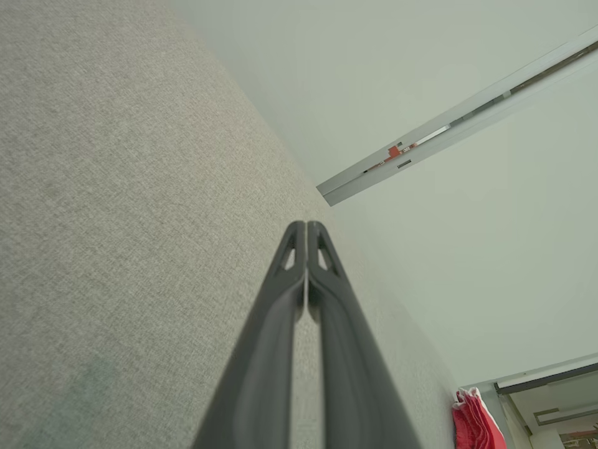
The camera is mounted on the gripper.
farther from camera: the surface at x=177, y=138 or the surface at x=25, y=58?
surface at x=177, y=138

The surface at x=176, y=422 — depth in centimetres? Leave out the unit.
16.3

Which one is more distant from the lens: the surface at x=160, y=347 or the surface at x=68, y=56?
surface at x=68, y=56

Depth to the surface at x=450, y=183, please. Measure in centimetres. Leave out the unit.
76.8

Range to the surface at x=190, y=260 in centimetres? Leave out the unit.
20.8

